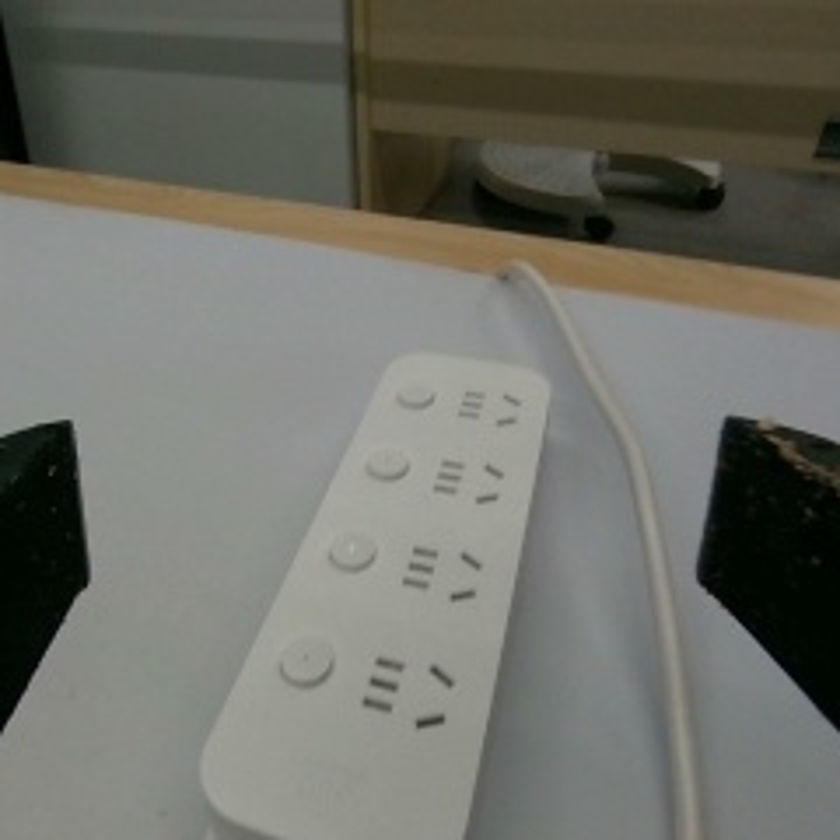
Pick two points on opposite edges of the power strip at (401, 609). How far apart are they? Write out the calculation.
True span ≈ 6.6 cm
Endpoints: (283, 586), (507, 631)
Apparent span = sqrt((507 - 283)^2 + (631 - 586)^2) = 228 px
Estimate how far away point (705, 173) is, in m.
1.946
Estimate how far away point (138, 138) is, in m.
1.653
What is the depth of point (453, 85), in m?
1.448
